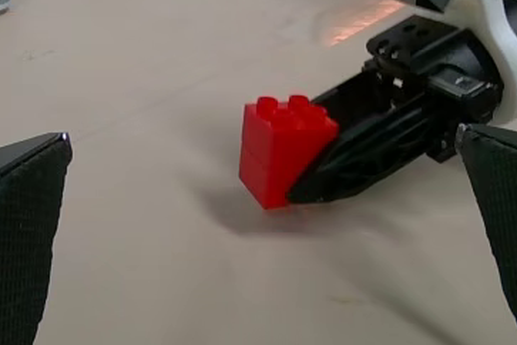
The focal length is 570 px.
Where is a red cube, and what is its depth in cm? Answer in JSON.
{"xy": [286, 150], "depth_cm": 23.4}
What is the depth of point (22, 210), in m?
0.078
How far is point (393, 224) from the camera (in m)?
0.256
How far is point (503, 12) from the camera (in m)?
0.228
